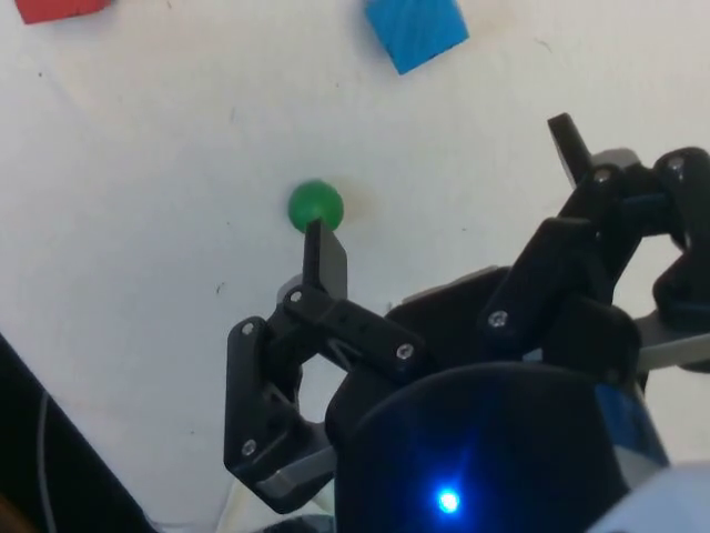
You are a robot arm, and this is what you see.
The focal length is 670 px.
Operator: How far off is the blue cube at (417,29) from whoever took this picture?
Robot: About 41.5 cm
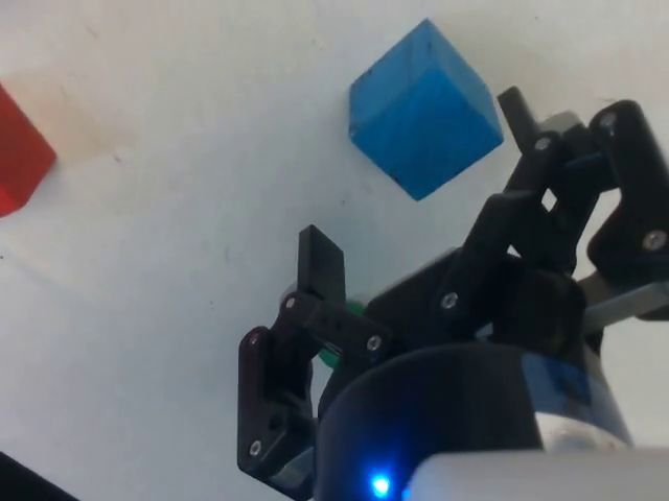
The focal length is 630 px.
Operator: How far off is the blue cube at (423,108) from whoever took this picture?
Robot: About 26.4 cm
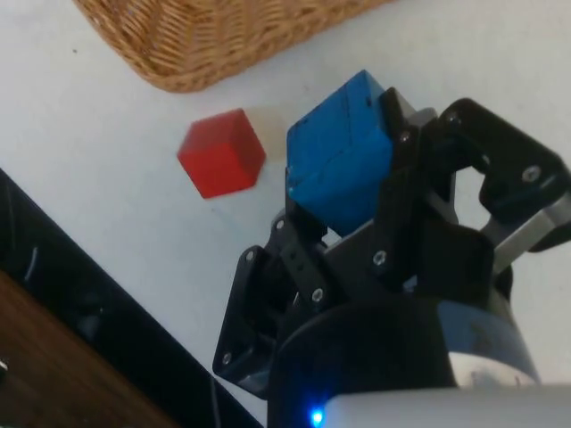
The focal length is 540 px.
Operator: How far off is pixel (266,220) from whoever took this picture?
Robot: About 53.2 cm
